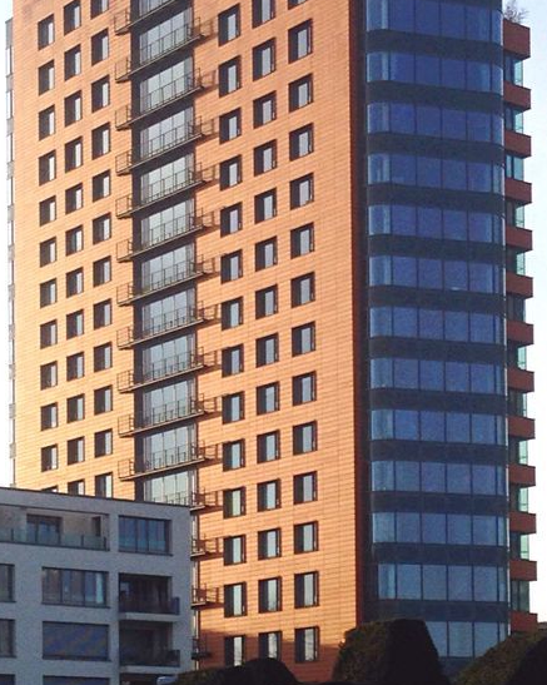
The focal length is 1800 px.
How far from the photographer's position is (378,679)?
36.8m

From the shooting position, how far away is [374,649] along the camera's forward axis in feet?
124

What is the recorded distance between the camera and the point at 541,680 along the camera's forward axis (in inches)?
1470

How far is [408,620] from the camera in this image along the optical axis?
3793 centimetres

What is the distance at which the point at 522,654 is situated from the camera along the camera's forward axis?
3820 centimetres
